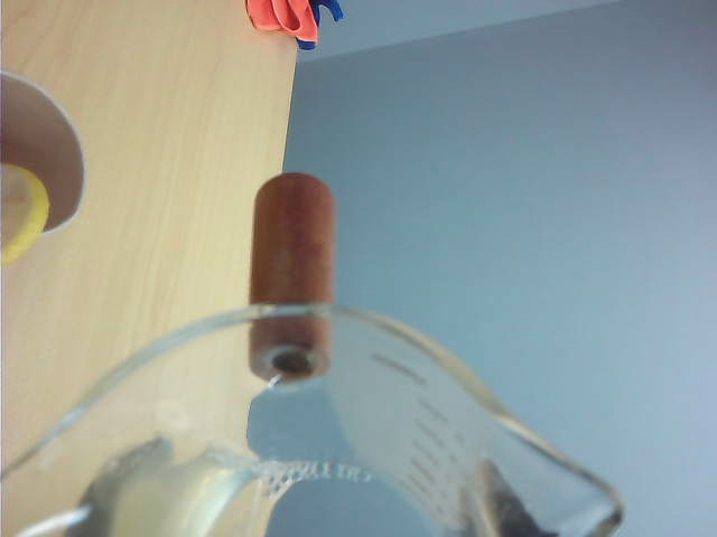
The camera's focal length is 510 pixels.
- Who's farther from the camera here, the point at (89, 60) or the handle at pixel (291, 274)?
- the point at (89, 60)
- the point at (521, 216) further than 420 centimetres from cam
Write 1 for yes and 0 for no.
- 0
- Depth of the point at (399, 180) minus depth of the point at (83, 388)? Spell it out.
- one hundred sixty-three centimetres
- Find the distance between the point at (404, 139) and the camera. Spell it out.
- two hundred eight centimetres
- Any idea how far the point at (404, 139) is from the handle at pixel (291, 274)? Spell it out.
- two hundred seven centimetres
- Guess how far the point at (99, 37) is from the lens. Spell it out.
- forty centimetres
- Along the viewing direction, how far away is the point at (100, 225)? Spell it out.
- thirty-nine centimetres
